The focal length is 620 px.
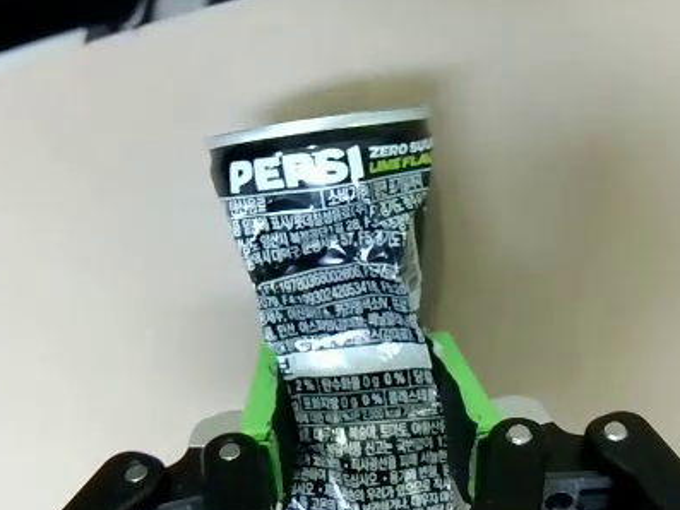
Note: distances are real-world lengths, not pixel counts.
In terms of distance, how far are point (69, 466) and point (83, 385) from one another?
0.042m

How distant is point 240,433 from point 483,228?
8.9 centimetres

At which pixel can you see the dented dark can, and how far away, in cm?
[329,302], 13.1 cm

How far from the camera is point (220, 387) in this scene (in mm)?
196

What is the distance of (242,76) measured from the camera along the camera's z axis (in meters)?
0.167

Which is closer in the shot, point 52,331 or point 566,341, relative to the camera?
point 566,341

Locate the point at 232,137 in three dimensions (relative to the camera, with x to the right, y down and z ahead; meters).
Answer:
(-0.022, -0.023, 0.123)

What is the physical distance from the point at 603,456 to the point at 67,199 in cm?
16.9

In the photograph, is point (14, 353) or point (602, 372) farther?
point (14, 353)

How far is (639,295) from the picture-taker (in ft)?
0.538

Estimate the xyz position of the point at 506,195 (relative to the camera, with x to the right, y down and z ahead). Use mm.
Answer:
(45, -16, 163)

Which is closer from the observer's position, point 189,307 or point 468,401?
point 468,401

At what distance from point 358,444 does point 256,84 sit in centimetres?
9.8

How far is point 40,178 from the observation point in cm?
18.7

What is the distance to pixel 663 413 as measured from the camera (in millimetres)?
172

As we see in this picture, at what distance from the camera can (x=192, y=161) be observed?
0.176 metres

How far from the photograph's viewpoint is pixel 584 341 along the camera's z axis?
17.1cm

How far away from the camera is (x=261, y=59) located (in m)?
0.165
